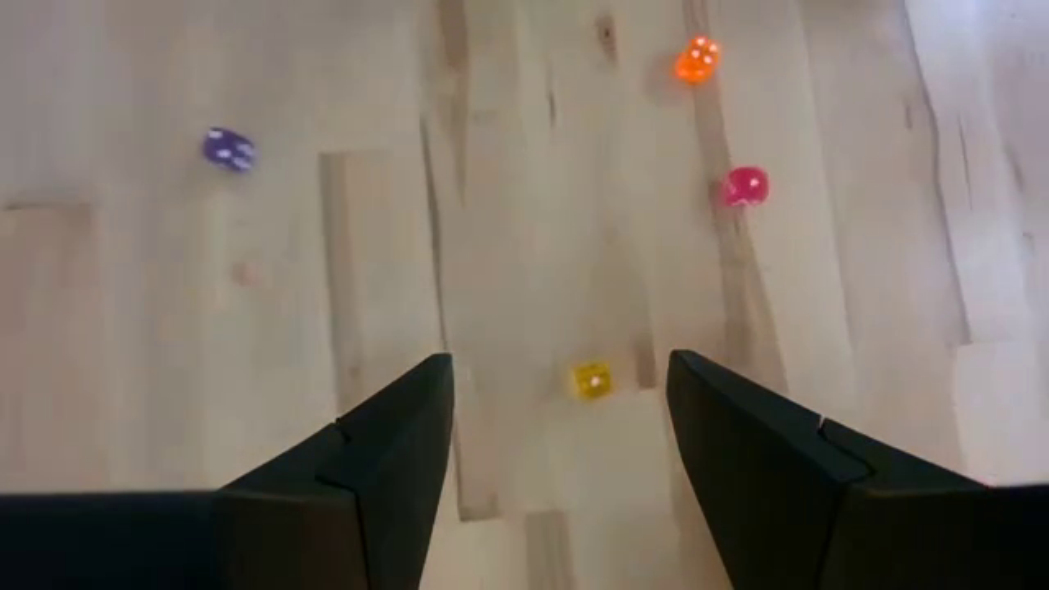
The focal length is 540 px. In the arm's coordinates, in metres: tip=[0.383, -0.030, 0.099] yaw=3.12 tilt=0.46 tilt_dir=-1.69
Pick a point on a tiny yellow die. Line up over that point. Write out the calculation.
Tiny yellow die: at (592, 376)
Where the gripper would land: (534, 364)
Gap right in the image ~ 0.023 m
Gap up in the image ~ -0.005 m
Image right, in the arm's axes = (cos(yaw), sin(yaw)) = (cos(3.12), sin(3.12)) = (-1.000, 0.022)
Image up, in the arm's axes = (-sin(yaw), cos(yaw)) = (-0.022, -1.000)
Move = gap right * image right + gap up * image up = 0.023 * (-1.000, 0.022) + (-0.005) * (-0.022, -1.000) = (-0.023, 0.006) m
New position = tip + move = (0.383, -0.030) + (-0.023, 0.006) = (0.360, -0.024) m
Distance to move = sqrt((-0.023)**2 + 0.006**2) = 0.024 m
Lined up before moving (within 0.02 m)? 0.024 >= 0.02, so no
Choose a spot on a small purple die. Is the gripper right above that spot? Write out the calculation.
Small purple die: at (227, 146)
Where the gripper would land: (534, 364)
Gap right in the image ~ -0.121 m
Gap up in the image ~ 0.083 m
Image right, in the arm's axes = (cos(yaw), sin(yaw)) = (cos(3.12), sin(3.12)) = (-1.000, 0.022)
Image up, in the arm's axes = (-sin(yaw), cos(yaw)) = (-0.022, -1.000)
Move = gap right * image right + gap up * image up = -0.121 * (-1.000, 0.022) + 0.083 * (-0.022, -1.000) = (0.119, -0.086) m
New position = tip + move = (0.383, -0.030) + (0.119, -0.086) = (0.502, -0.116) m
Distance to move = sqrt(0.119**2 + (-0.086)**2) = 0.147 m
Lined up (within 0.02 m)? 0.147 >= 0.02, so no
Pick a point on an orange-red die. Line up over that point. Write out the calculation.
Orange-red die: at (697, 63)
Where the gripper would land: (534, 364)
Gap right in the image ~ 0.068 m
Gap up in the image ~ 0.128 m
Image right, in the arm's axes = (cos(yaw), sin(yaw)) = (cos(3.12), sin(3.12)) = (-1.000, 0.022)
Image up, in the arm's axes = (-sin(yaw), cos(yaw)) = (-0.022, -1.000)
Move = gap right * image right + gap up * image up = 0.068 * (-1.000, 0.022) + 0.128 * (-0.022, -1.000) = (-0.071, -0.127) m
New position = tip + move = (0.383, -0.030) + (-0.071, -0.127) = (0.312, -0.157) m
Distance to move = sqrt((-0.071)**2 + (-0.127)**2) = 0.145 m
Lined up before moving (within 0.02 m)? 0.145 >= 0.02, so no
